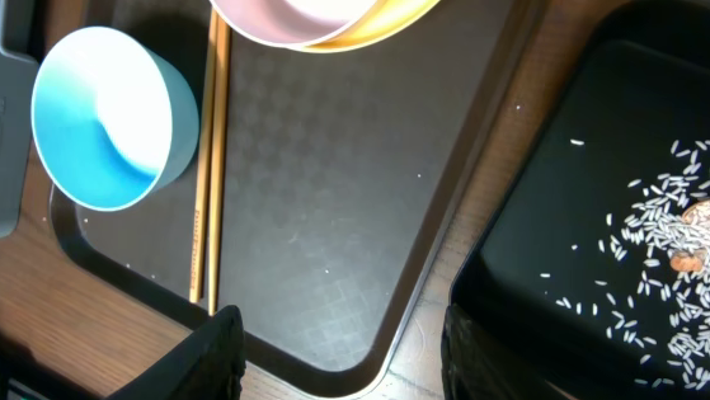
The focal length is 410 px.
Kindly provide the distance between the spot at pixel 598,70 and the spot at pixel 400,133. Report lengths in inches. 4.4
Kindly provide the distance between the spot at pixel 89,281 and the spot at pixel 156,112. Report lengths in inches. 6.5
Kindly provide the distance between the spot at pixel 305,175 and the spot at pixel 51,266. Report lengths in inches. 10.1
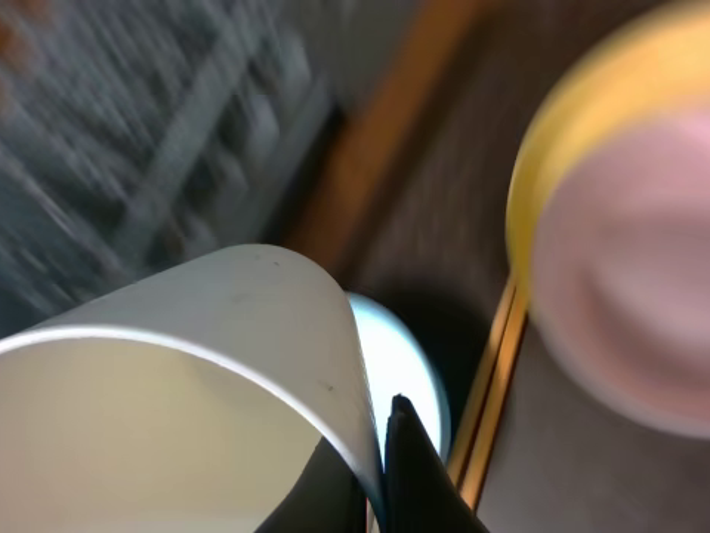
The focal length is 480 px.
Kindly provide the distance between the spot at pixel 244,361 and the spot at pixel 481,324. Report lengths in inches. 8.0
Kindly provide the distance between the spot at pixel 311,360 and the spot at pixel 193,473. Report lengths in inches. 2.4
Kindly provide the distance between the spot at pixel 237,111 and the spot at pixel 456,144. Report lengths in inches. 5.1
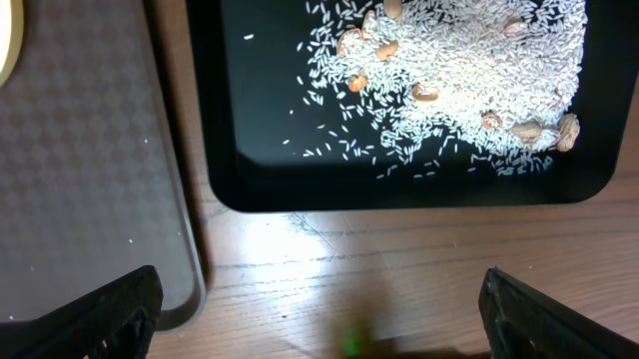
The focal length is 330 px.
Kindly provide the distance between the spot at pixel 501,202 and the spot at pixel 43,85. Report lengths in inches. 13.6
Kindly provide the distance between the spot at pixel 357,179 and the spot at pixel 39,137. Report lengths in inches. 9.9
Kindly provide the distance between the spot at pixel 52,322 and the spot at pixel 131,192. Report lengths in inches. 8.7
